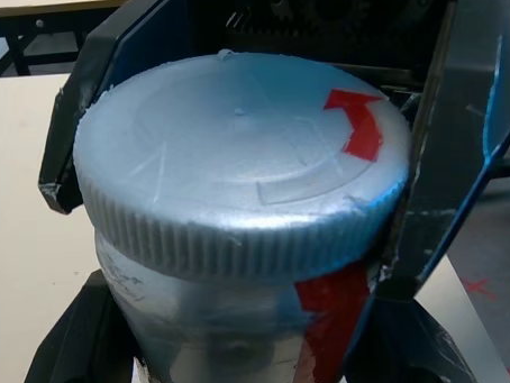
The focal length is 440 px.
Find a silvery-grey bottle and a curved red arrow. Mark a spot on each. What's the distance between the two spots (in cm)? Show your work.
Silvery-grey bottle: pixel (242, 176), depth: about 7.0 cm
Curved red arrow: pixel (364, 143), depth: about 7.5 cm
Offset across the image: about 2.2 cm
Depth offset = 7.5 - 7.0 = 0.5 cm
Total distance = sqrt(offset across the image^2 + depth offset^2) = sqrt(2.2^2 + 0.5^2) = 2.3 cm
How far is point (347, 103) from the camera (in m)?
0.083
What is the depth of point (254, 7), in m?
0.130
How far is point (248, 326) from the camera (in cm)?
7.3
